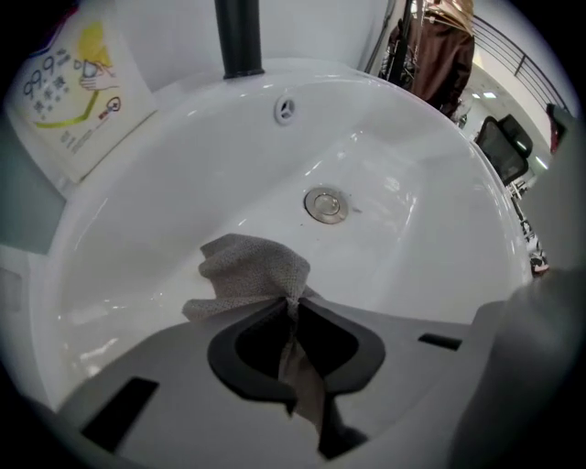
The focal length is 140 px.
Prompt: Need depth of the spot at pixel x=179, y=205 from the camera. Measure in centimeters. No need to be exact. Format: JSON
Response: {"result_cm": 10}

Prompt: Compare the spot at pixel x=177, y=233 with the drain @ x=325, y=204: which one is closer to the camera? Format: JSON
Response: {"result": "spot at pixel x=177, y=233"}

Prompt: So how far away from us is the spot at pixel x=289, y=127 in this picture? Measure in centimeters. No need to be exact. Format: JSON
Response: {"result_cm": 14}

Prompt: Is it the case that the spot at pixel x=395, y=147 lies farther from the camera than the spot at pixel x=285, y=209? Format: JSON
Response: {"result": true}

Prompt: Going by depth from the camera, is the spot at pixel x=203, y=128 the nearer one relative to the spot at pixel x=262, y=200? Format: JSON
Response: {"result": true}

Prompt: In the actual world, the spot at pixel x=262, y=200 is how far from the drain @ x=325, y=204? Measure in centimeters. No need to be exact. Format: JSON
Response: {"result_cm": 8}

